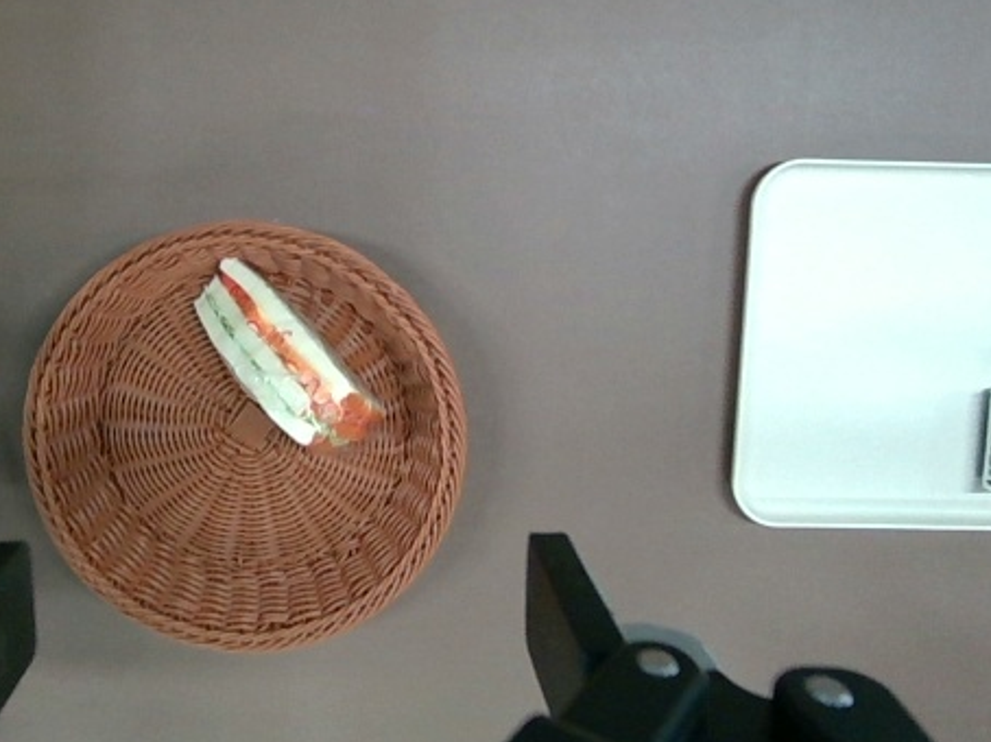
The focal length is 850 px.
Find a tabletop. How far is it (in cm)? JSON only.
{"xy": [562, 16], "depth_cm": 58.2}
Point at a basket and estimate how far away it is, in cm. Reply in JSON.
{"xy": [123, 472], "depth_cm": 59.9}
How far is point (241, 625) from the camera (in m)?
0.579
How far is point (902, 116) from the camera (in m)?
0.590
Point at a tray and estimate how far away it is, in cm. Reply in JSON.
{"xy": [863, 341], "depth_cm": 60.6}
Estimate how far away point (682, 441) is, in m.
0.616
